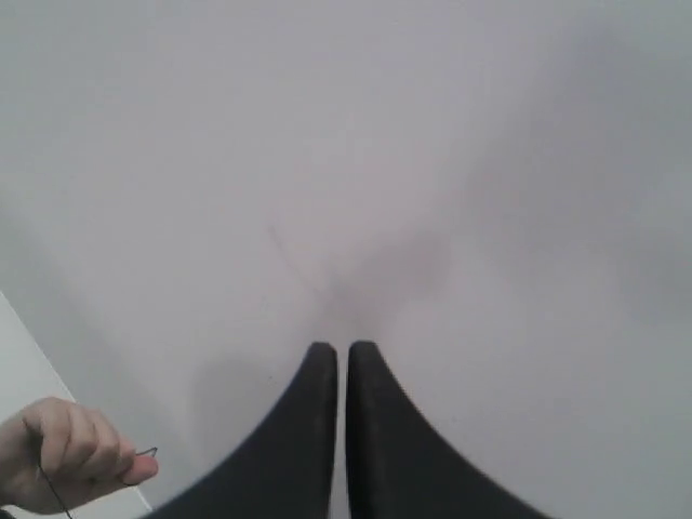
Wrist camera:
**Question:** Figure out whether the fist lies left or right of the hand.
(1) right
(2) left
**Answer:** 2

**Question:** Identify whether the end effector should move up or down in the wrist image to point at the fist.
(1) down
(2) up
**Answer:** 1

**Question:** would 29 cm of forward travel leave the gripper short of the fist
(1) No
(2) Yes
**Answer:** 1

